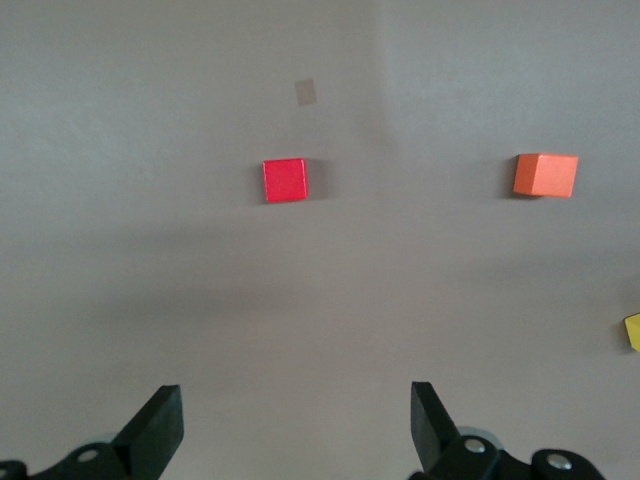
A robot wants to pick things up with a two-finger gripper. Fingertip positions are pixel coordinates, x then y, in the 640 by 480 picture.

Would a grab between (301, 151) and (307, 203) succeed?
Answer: Yes

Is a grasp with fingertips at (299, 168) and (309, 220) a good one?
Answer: No

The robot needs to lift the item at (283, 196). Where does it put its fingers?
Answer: [[259, 181], [315, 178]]

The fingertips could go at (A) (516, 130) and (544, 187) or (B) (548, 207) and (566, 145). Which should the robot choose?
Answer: B

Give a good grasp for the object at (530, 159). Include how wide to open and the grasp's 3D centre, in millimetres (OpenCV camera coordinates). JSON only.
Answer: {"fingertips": [[526, 208], [557, 141]], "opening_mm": 88, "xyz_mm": [275, -86, 483]}

